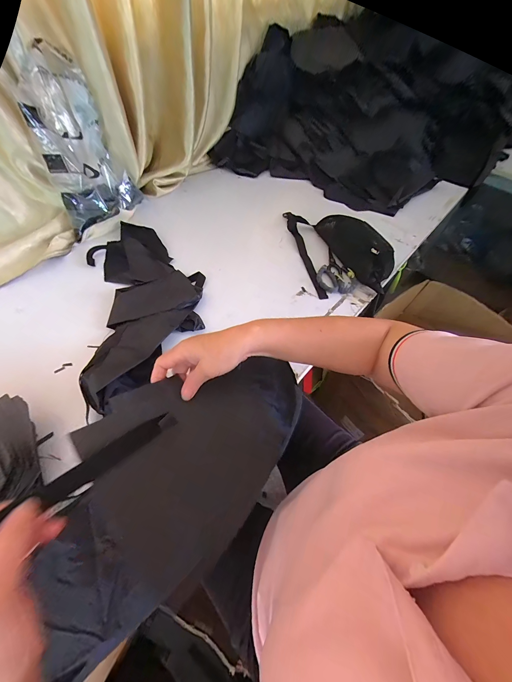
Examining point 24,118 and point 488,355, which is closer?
point 488,355

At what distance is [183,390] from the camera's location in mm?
338

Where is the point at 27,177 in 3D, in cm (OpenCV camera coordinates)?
(-58.3, -41.6, 64.6)

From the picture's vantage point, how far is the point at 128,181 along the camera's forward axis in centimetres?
76.2

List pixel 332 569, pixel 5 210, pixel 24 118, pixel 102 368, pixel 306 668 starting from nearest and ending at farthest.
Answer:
pixel 306 668 → pixel 332 569 → pixel 102 368 → pixel 24 118 → pixel 5 210

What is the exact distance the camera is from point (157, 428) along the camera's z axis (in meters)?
0.298

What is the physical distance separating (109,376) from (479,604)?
1.675 ft

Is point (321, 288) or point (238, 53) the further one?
point (238, 53)

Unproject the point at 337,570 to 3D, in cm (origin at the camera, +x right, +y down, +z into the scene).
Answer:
(6.8, 19.2, 21.2)

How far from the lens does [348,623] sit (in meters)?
0.178

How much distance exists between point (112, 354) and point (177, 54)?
77.6 centimetres

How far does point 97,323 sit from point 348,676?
64.9cm

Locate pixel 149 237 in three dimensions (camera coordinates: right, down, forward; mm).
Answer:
(-308, -299, 730)

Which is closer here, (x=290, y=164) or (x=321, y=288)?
(x=321, y=288)

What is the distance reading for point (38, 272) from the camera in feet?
2.150

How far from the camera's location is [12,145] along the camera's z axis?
1.942 ft

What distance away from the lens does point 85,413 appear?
0.468m

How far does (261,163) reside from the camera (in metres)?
1.009

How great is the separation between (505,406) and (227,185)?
3.257 feet

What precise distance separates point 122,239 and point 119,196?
141mm

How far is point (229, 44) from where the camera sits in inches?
29.96

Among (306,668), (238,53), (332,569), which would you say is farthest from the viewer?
(238,53)

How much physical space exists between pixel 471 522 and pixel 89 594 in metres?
0.463
